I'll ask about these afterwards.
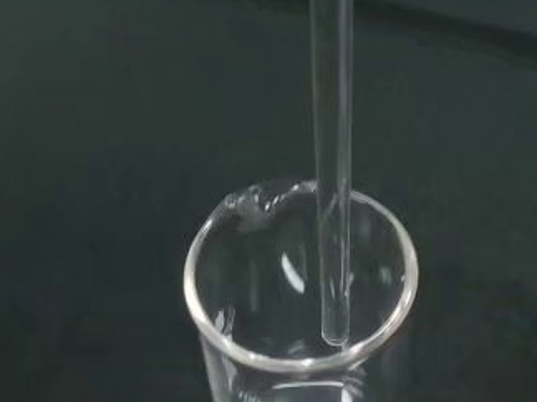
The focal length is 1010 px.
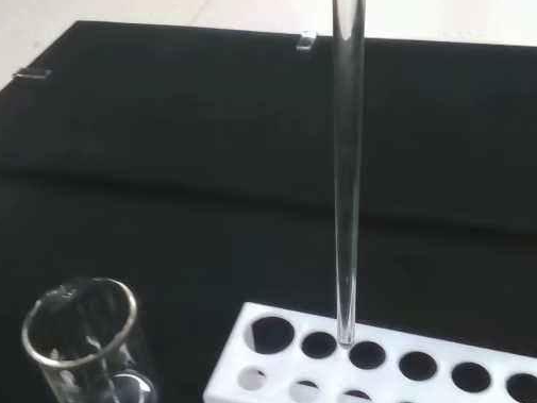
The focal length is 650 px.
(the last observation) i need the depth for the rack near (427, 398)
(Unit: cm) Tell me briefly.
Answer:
Roughly 35.0 centimetres from the viewpoint.
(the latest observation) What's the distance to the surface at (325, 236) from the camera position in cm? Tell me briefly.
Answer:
57.7 centimetres from the camera.
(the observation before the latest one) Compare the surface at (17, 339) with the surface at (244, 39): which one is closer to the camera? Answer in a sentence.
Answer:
The surface at (17, 339) sits closer.
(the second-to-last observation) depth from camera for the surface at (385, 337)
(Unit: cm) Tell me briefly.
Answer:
Roughly 28.5 centimetres.
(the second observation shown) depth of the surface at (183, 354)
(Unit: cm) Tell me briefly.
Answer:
49.3 centimetres or so.
